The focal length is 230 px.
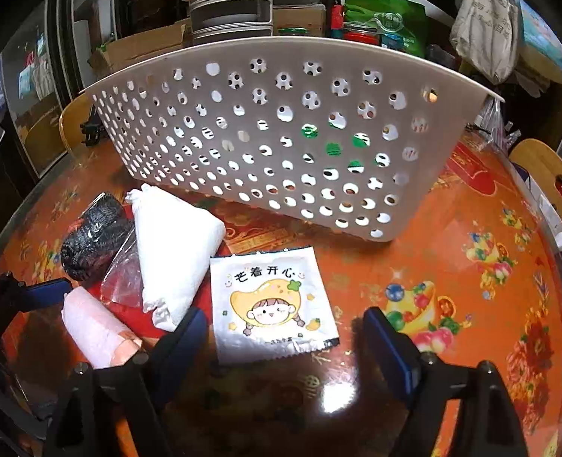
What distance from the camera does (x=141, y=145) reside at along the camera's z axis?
151 mm

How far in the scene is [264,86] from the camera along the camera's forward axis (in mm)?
87

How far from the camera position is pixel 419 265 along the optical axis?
14.6 centimetres

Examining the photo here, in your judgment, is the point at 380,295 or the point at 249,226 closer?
the point at 380,295

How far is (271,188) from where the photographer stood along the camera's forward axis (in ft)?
0.47

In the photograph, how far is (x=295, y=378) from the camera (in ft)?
0.34

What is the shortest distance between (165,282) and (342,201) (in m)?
0.11

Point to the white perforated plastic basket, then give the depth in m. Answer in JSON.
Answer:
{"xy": [287, 139], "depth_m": 0.108}

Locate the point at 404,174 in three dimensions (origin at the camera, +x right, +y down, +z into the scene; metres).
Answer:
(0.059, -0.027, 0.098)

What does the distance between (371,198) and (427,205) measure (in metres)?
0.12

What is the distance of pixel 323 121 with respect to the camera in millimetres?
93

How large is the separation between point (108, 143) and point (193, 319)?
414mm

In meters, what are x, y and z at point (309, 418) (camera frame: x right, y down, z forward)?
(0.014, 0.096, 0.087)

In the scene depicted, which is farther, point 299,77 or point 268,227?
point 268,227

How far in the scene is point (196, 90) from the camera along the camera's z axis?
0.10 m

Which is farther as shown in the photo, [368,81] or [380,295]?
[380,295]

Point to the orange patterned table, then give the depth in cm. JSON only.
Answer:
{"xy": [456, 252], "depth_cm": 15.2}

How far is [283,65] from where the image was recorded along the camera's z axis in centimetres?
7.7

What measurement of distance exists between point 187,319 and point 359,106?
4.81 inches

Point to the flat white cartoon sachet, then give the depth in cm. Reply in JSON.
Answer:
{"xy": [272, 305], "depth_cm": 12.0}
